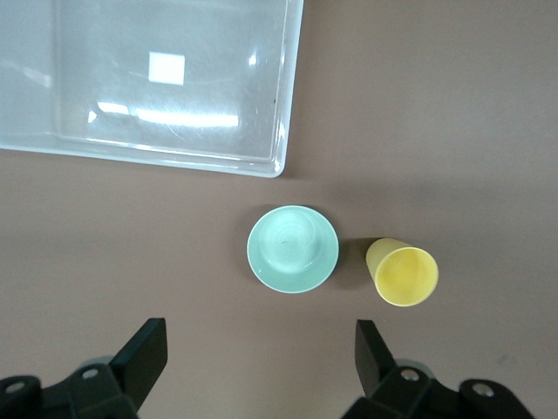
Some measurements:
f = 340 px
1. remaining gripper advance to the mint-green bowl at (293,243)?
~32.1 cm
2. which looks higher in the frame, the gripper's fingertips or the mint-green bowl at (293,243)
the mint-green bowl at (293,243)
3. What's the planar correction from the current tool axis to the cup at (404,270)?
right by 17.5 cm / down by 4.0 cm
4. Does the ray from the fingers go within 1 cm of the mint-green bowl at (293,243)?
no
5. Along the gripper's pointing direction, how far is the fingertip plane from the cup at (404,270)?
~29.0 cm
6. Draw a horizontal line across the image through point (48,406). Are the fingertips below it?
no
